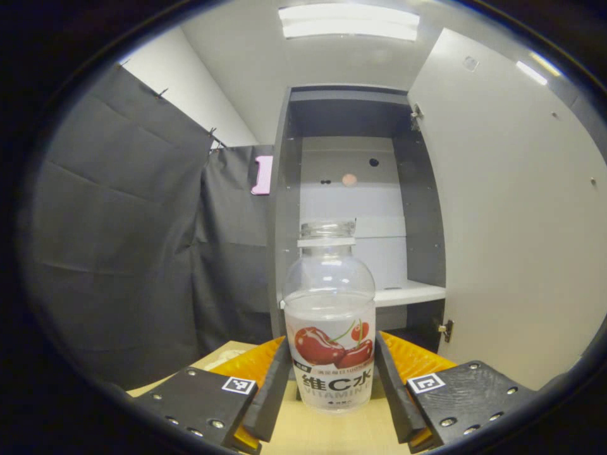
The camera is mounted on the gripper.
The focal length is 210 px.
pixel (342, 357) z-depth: 9.3 centimeters
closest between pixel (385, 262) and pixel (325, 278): pixel (325, 278)
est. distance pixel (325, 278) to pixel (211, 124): 204.7 centimeters
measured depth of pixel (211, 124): 155.1 centimeters
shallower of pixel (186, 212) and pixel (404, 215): pixel (404, 215)
